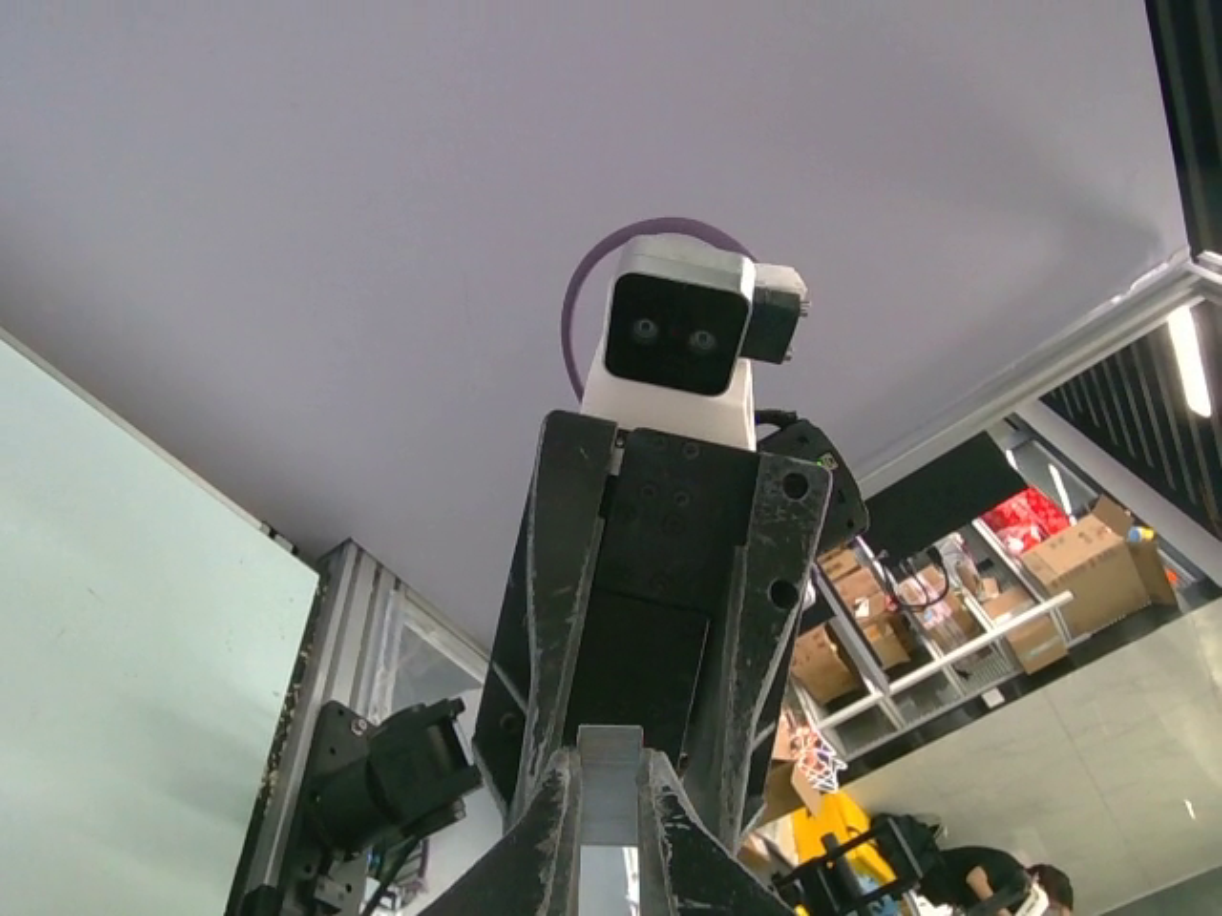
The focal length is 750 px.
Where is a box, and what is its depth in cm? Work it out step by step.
Position in the image: (1083, 562)
Edges: (1061, 530), (1114, 621)
Size in the image = sqrt((1114 - 1061)^2 + (621 - 530)^2) = 105 px
True size: about 47.1 cm
Distance from the camera = focal length * true size / size in the image = 750 * 47.1 / 105 = 336.4 cm
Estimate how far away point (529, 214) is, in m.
0.607
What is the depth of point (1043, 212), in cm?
69.9
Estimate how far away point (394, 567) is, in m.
0.772
